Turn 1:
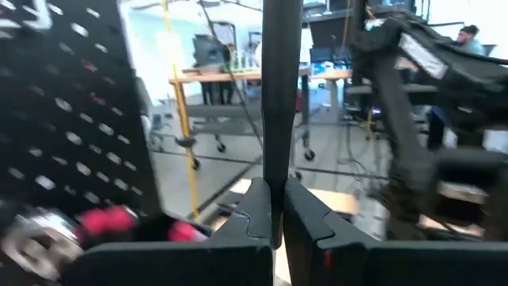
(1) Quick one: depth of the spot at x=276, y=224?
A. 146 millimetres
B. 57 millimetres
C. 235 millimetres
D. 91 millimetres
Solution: D
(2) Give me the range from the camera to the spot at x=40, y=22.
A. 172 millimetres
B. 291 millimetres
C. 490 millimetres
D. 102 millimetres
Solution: A
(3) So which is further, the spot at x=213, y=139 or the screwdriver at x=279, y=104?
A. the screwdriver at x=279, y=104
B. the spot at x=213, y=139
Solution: B
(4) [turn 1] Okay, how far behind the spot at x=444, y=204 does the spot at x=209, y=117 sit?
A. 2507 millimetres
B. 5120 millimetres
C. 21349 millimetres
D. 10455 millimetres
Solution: A
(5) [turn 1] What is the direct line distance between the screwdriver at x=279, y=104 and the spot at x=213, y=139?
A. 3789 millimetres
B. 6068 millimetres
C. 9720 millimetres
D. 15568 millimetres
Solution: A
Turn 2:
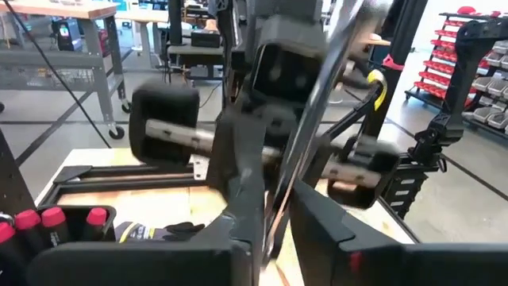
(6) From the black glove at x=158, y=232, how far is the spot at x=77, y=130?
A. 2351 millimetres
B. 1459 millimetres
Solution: A
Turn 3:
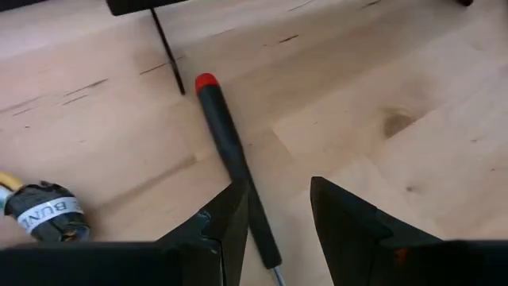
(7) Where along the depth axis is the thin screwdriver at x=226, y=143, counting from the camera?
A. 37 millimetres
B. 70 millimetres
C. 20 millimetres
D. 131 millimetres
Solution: D
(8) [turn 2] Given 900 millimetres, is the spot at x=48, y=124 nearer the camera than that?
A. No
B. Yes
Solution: A
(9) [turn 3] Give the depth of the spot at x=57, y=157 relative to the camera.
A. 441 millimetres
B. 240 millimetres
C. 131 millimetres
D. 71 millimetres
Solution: C
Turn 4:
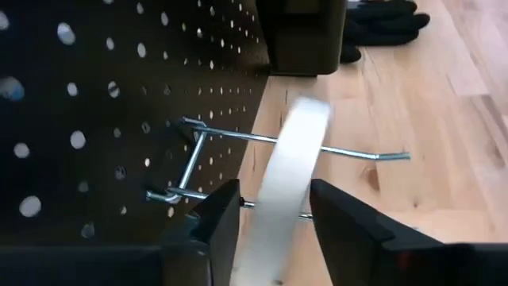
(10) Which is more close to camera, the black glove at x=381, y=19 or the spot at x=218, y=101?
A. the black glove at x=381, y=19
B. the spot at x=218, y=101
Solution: B
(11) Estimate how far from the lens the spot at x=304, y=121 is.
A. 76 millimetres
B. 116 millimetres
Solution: B
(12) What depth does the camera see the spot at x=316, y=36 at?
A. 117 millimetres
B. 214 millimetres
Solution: B
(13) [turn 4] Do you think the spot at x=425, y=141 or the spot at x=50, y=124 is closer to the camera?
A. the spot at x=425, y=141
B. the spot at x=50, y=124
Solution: B
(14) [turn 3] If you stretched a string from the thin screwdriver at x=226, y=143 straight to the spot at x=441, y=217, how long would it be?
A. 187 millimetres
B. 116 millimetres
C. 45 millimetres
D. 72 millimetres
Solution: B
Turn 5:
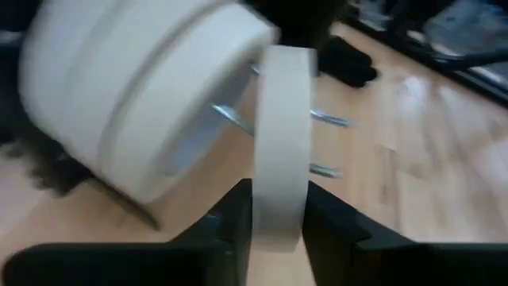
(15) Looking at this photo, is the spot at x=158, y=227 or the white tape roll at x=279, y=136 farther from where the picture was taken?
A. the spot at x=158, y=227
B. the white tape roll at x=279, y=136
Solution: A
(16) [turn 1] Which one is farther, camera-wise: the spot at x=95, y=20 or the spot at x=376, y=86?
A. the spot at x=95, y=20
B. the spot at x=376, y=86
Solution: B
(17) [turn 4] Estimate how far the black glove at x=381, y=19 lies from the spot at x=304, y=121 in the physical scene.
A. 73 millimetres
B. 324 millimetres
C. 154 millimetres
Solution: B
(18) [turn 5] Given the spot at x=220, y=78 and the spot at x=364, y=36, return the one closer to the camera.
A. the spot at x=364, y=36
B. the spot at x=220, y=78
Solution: B
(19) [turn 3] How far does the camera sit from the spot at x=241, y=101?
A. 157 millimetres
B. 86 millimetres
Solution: A
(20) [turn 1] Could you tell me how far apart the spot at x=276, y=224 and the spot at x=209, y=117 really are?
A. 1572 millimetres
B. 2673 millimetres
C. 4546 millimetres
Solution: B
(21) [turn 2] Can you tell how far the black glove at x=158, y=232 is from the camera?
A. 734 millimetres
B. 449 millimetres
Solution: B
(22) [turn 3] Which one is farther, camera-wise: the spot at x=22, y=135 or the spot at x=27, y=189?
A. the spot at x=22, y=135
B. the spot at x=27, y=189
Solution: A
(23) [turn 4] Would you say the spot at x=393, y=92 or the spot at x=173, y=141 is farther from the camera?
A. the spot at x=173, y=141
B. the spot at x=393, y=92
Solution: B
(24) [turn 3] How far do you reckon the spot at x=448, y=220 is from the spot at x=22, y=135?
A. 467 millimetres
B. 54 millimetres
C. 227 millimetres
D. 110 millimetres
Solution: C
